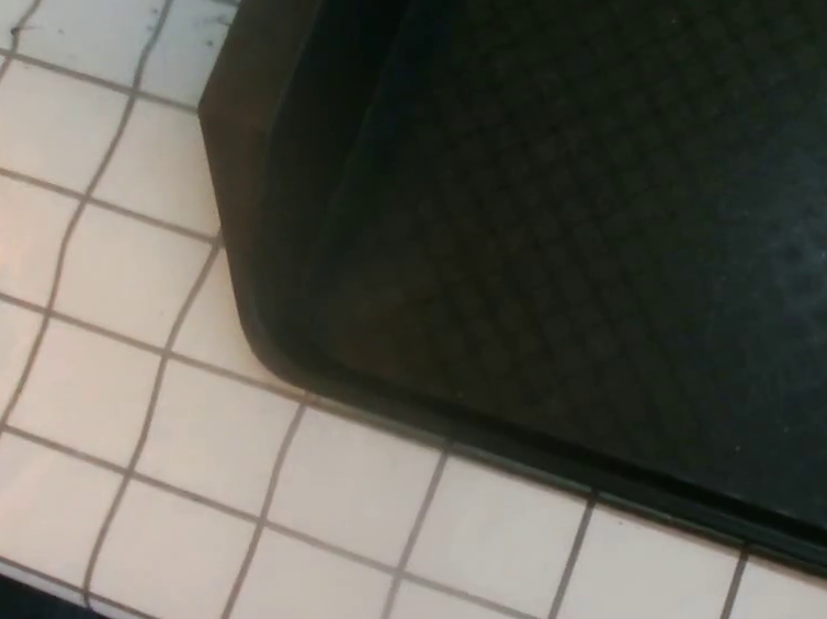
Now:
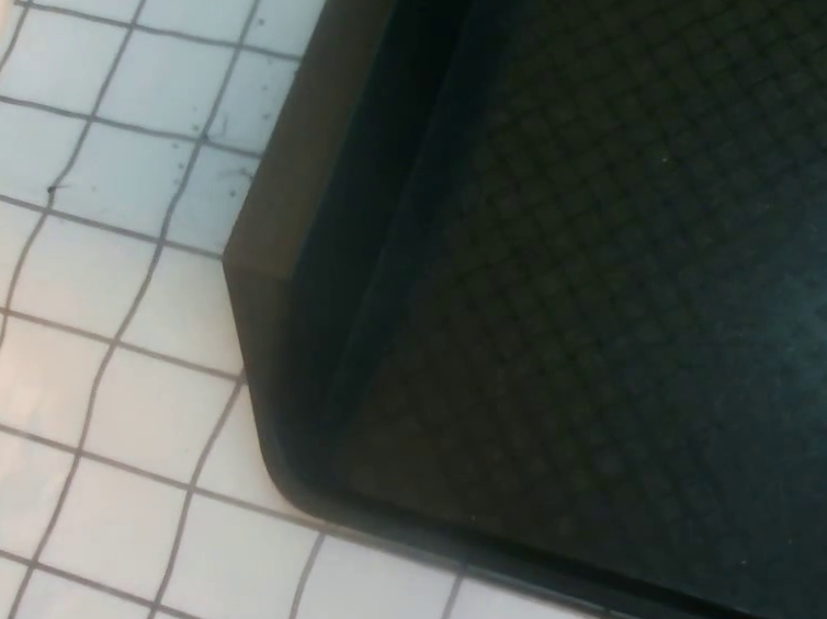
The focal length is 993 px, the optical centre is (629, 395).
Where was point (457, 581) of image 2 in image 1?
[443, 458]
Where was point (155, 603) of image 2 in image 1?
[128, 470]
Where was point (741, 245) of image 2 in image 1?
[750, 118]
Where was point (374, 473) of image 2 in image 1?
[357, 345]
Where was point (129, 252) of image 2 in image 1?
[100, 102]
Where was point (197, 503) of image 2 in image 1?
[173, 369]
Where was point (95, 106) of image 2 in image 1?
out of view
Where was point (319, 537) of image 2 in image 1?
[300, 408]
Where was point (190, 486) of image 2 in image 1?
[165, 352]
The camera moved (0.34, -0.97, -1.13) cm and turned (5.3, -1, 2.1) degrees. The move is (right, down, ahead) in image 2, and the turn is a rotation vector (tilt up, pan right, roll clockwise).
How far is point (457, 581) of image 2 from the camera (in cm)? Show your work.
Same point in image 1: (443, 458)
Lens distortion: small
Without the rotation = (443, 458) rotated by (-5.3, 1, -2.1) degrees = (463, 557)
Parallax in y = 557 - 581 = -24 px
Pixels from centre = 557 - 395 = 162 px
Depth = (focal length * move down - pixels from centre * move ahead) / parallax = (993 * (-0.97) - 162 * (-1.13)) / (-24) = (-963.21 - (-183.06)) / (-24) = -780.15 / (-24) = 32.5 cm
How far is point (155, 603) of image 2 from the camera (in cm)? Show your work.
Same point in image 1: (128, 470)
Lens distortion: small
Without the rotation = (128, 470) rotated by (-5.3, 1, -2.1) degrees = (148, 580)
Parallax in y = 580 - 603 = -23 px
Pixels from centre = 580 - 395 = 185 px
Depth = (focal length * move down - pixels from centre * move ahead) / parallax = (993 * (-0.97) - 185 * (-1.13)) / (-23) = (-963.21 - (-209.05)) / (-23) = -754.16 / (-23) = 32.8 cm
